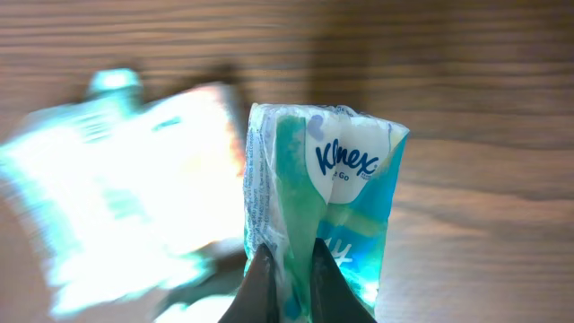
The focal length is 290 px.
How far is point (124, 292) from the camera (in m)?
0.152
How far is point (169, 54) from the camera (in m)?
0.159
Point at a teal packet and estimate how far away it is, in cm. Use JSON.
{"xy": [324, 151], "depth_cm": 8.4}
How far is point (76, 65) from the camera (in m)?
0.168
